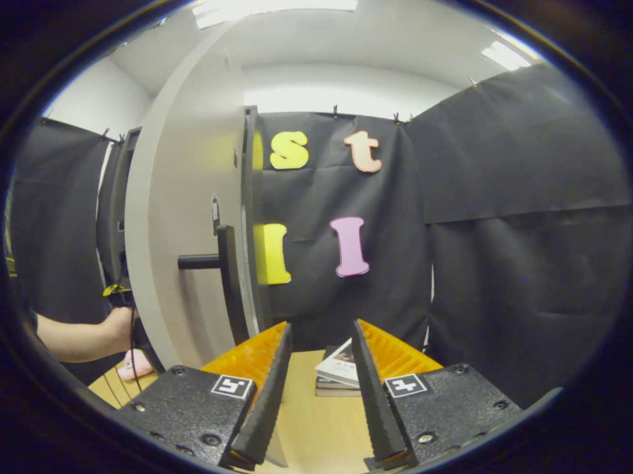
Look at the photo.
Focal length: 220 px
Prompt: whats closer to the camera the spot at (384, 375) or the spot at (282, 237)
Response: That would be the spot at (384, 375).

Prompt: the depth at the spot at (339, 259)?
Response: That's 893 millimetres.

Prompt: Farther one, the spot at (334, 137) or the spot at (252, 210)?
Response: Looks like the spot at (334, 137).

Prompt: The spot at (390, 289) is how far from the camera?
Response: About 888 millimetres from the camera.

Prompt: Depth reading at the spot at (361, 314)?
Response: I'd say 871 millimetres.

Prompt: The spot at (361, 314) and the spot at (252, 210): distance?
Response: Looks like 719 millimetres.

